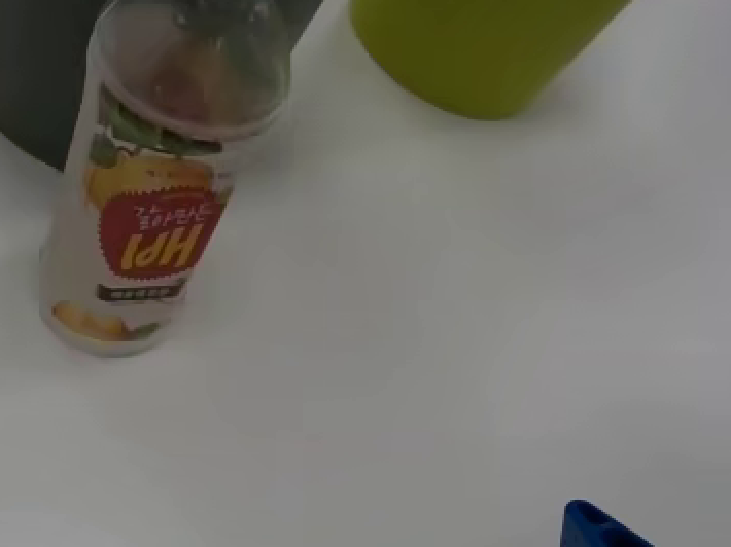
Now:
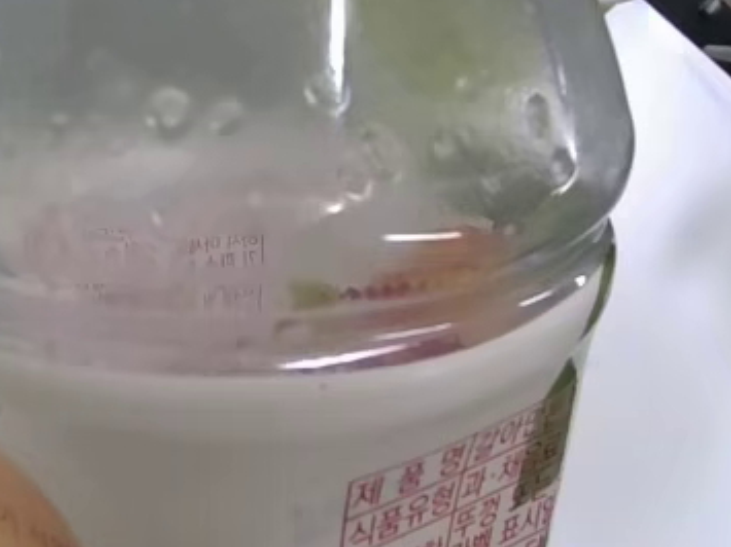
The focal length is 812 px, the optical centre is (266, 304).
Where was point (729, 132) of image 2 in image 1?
out of view
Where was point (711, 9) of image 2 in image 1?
out of view
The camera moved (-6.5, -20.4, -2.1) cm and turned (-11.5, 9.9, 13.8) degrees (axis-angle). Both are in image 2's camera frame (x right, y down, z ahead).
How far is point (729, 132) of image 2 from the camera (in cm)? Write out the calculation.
Match in image 1: out of view, so can't triangulate
Depth ≈ 79.3 cm
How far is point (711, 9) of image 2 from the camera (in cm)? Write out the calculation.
Match in image 1: out of view, so can't triangulate
Depth ≈ 247.0 cm
